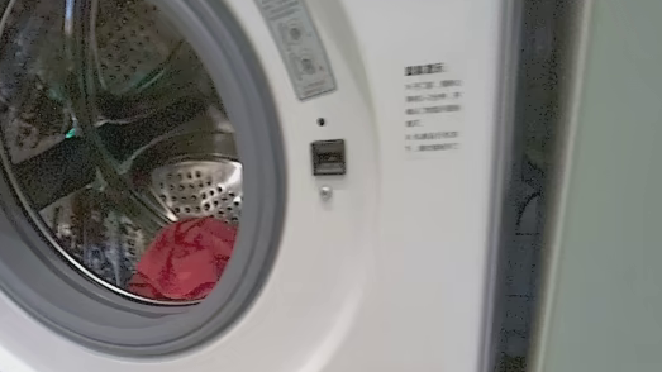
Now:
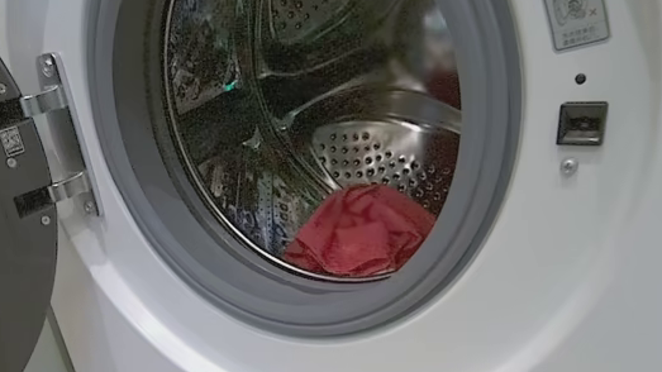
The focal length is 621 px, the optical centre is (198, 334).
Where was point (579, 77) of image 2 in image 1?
[320, 121]
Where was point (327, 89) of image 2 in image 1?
[159, 133]
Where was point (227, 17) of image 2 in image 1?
[58, 71]
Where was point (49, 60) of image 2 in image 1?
out of view
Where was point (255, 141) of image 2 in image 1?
[98, 183]
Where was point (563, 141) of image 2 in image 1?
[318, 172]
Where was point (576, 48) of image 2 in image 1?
[314, 97]
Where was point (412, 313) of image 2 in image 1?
[231, 325]
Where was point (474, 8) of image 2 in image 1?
[233, 67]
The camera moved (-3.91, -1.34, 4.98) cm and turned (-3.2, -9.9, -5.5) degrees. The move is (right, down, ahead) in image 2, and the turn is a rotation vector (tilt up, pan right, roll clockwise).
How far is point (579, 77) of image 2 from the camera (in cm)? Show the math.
Match in image 1: (320, 121)
Lens distortion: too large to triangulate
Estimated depth ≈ 30.9 cm
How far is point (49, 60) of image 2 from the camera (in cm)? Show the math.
Match in image 1: out of view, so can't triangulate
Estimated depth ≈ 51.2 cm
